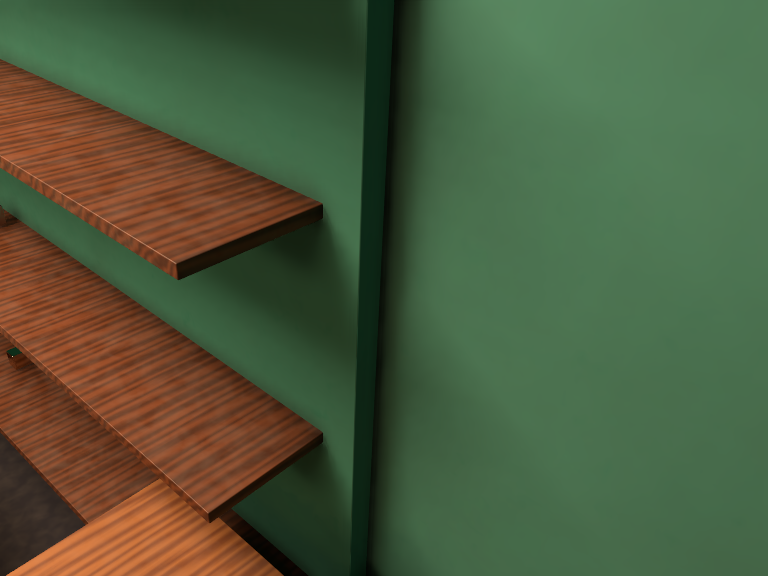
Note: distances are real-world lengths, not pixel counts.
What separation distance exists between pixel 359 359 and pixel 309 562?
61.5 cm

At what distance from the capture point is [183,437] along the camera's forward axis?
123.3cm

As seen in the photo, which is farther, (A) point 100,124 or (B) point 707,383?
(A) point 100,124

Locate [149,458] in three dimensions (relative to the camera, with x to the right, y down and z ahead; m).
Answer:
(-0.396, 0.288, 1.188)

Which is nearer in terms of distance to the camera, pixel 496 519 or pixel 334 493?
pixel 496 519

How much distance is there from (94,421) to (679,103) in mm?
1692

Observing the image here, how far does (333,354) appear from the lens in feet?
3.763

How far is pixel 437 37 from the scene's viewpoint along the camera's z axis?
0.860 meters

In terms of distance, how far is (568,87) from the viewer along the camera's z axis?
2.529 ft

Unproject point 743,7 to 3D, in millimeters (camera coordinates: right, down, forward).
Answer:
(322, -251, 631)

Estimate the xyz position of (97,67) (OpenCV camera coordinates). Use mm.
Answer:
(-532, -410, 1307)

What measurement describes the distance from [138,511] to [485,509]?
0.713 meters

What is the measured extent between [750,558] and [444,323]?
19.07 inches

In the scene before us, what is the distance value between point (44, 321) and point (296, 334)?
65.4 cm

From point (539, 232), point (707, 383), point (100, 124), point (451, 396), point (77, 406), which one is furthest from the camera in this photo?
point (77, 406)

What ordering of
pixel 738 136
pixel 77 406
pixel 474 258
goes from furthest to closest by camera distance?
pixel 77 406
pixel 474 258
pixel 738 136

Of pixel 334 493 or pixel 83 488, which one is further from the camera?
pixel 83 488

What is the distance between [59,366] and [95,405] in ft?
0.501

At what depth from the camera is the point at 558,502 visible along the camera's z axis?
40.24 inches

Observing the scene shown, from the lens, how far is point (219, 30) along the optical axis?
1.030 metres

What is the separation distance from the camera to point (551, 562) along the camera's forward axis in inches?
42.57

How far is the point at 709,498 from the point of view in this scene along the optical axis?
0.848 m

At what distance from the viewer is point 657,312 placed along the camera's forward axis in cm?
80.1
